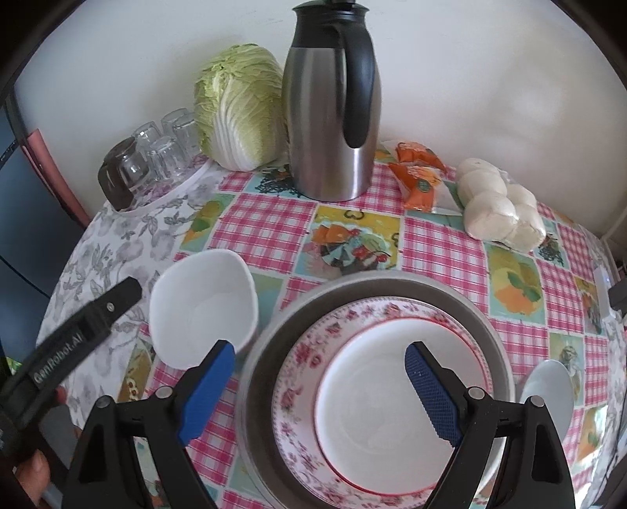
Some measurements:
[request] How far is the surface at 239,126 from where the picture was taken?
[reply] 269mm.
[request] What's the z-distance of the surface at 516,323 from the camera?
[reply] 230mm.
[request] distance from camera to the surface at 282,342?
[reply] 178mm.
